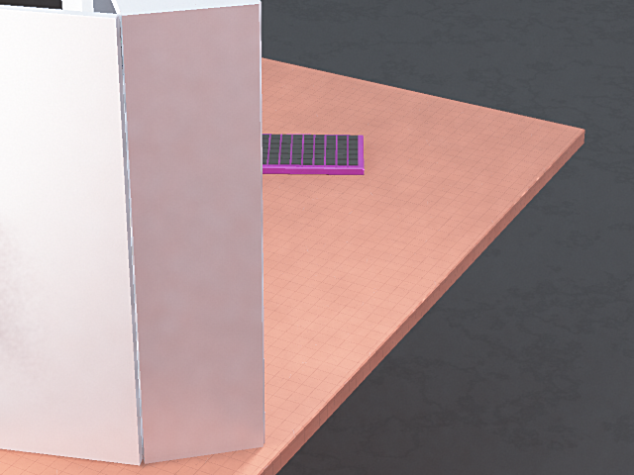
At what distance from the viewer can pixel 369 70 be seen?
15.879 feet

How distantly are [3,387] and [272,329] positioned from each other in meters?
0.450

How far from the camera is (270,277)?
2.543 metres

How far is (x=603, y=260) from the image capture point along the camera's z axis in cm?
390.0

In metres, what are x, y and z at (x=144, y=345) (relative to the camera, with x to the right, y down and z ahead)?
(-0.208, 0.130, 2.054)

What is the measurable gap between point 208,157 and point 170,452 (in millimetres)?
409

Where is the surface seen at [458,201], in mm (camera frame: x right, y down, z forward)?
(228, -58, 2760)

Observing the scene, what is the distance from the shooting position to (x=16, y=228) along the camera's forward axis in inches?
78.48

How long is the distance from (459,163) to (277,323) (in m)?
0.590

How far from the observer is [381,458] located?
3.233m

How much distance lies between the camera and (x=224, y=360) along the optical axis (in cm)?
209.3

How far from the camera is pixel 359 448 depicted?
326.0 cm

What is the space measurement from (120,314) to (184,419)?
0.178m

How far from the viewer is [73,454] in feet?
7.021

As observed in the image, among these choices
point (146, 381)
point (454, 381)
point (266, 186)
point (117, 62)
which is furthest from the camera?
point (454, 381)

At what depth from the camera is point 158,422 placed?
211.2 centimetres

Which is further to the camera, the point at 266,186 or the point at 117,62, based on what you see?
the point at 266,186

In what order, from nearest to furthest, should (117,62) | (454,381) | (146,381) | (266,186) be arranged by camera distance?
(117,62) → (146,381) → (266,186) → (454,381)

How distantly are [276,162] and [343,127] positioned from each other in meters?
0.210

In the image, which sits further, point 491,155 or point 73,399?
point 491,155

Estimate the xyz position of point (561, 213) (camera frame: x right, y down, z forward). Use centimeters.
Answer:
(58.6, -5.8, 410.0)

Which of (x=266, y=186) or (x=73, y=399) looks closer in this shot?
(x=73, y=399)

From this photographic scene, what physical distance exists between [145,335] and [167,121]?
0.926ft
